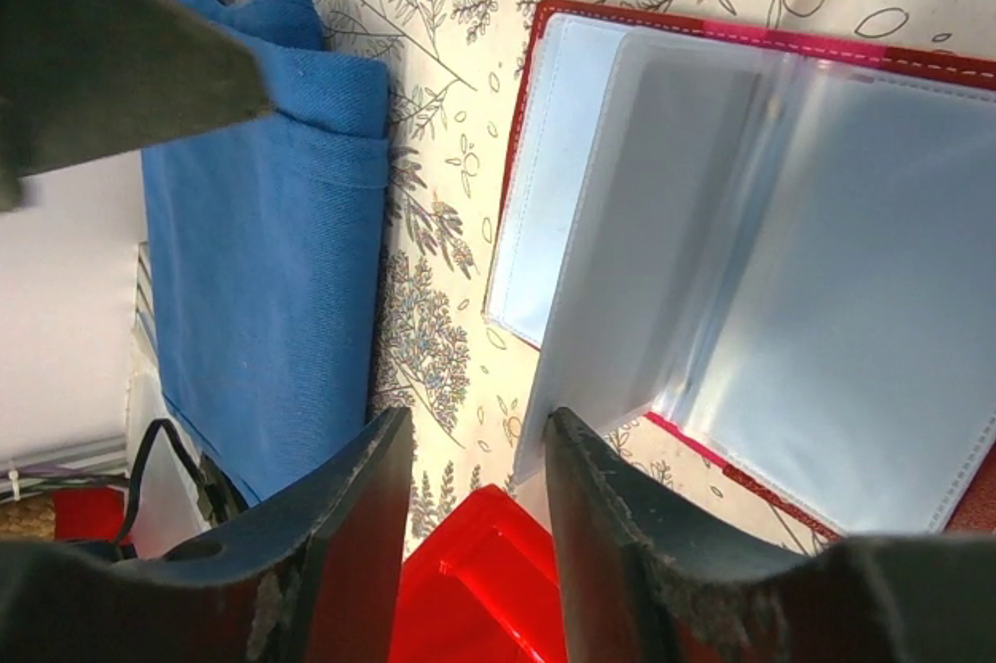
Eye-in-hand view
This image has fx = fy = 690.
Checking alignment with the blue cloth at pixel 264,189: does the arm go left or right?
Left
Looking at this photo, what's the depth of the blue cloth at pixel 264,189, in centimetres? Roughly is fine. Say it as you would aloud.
Thirty-one centimetres
